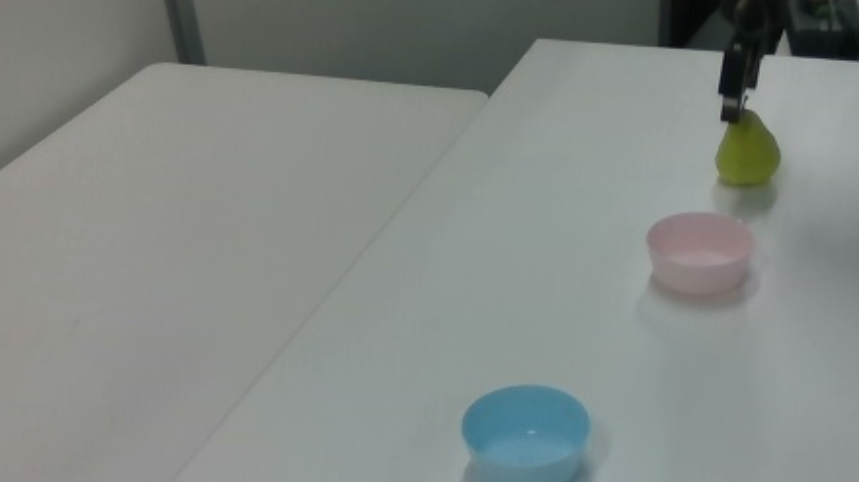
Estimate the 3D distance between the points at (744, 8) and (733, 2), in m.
0.015
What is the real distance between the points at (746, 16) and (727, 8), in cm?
2.6
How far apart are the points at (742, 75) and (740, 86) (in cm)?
1.4
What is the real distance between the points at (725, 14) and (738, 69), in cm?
6.8
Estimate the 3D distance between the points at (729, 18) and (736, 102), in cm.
9.6
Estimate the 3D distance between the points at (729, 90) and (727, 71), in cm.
2.4
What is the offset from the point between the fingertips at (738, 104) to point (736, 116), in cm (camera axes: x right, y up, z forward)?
-1.2, -2.3, -4.4
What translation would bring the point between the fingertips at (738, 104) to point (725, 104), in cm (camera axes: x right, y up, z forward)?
-2.7, -1.0, -4.8
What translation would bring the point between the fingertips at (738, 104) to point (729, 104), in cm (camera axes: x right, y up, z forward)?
-2.4, -1.2, -5.7
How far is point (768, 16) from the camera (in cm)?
133.9
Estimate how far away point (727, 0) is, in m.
1.349
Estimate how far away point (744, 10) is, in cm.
133.8
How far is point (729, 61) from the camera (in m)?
1.348
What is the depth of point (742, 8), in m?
1.338
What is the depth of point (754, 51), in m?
1.377
